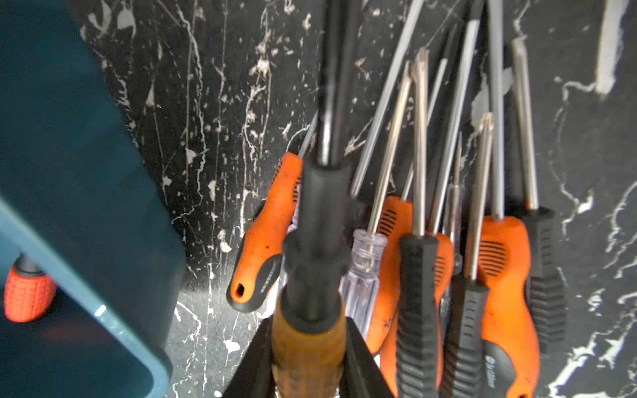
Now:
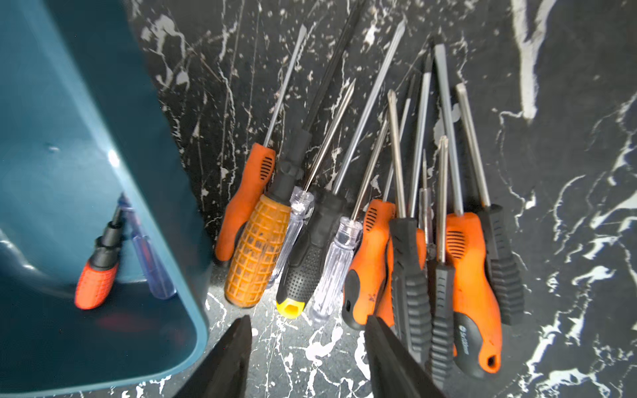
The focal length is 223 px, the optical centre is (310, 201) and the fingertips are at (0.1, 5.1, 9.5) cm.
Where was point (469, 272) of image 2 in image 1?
[507, 295]
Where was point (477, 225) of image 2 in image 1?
[522, 235]
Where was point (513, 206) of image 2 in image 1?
[563, 208]
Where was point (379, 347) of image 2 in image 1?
out of view
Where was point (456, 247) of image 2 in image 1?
[491, 262]
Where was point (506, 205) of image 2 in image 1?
[557, 208]
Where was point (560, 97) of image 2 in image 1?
out of view
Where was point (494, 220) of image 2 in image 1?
[543, 229]
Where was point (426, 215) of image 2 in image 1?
[454, 219]
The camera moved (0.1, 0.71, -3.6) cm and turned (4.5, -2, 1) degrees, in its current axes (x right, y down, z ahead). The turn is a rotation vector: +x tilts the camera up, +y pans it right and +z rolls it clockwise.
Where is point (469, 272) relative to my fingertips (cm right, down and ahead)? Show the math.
In image 1: (507, 295)
Lens distortion: small
Without the rotation = (507, 295) rotated by (-4.5, 2, -1) degrees = (531, 316)
Disparity in x = 531 - 469 = 62 px
Pixels from centre = 531 - 310 = 221 px
Depth = (focal length * move right - pixels from centre * move ahead) / disparity = (223 * 0.1 - 221 * (-3.6)) / 62 = (22.3 - (-795.6)) / 62 = 817.9 / 62 = 13.2 cm
Right of the camera ≈ 9.5 cm
Down from the camera ≈ 3.9 cm
From the fingertips = (right, down, depth) - fingertips = (9.5, 3.9, 13.2) - (0.1, 5.1, 9.5) = (9.4, -1.2, 3.7) cm
Between the fingers? no
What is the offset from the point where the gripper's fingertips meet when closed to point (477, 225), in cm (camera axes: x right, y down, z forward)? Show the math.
In image 1: (522, 235)
Lens distortion: small
Without the rotation = (522, 235) rotated by (-4.5, 2, -1) degrees = (541, 251)
Disparity in x = 541 - 477 = 64 px
Pixels from centre = 541 - 310 = 231 px
Depth = (focal length * move right - pixels from centre * move ahead) / disparity = (223 * 0.1 - 231 * (-3.6)) / 64 = (22.3 - (-831.6)) / 64 = 853.9 / 64 = 13.3 cm
Right of the camera = (x - centre x) * depth / focal length = (477 - 310) * 13.3 / 223 = 10.0 cm
Down from the camera = (y - centre y) * depth / focal length = (225 - 201) * 13.3 / 223 = 1.4 cm
From the fingertips = (right, down, depth) - fingertips = (10.0, 1.4, 13.3) - (0.1, 5.1, 9.5) = (9.9, -3.7, 3.8) cm
Between the fingers? no
